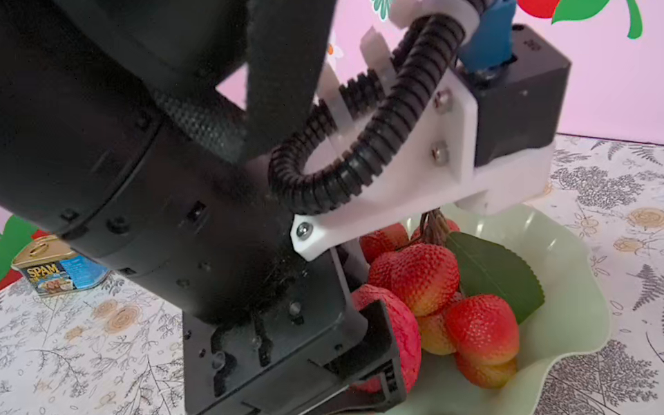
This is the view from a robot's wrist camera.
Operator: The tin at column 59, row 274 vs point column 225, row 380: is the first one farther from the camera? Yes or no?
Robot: yes
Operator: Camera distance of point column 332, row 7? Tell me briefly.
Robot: Seen from the camera, point column 332, row 7 lies at a depth of 0.079 metres.
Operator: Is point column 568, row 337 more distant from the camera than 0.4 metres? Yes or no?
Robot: no
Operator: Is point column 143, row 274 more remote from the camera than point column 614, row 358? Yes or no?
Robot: no
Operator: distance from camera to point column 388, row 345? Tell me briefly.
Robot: Point column 388, row 345 has a depth from the camera of 0.135 metres.
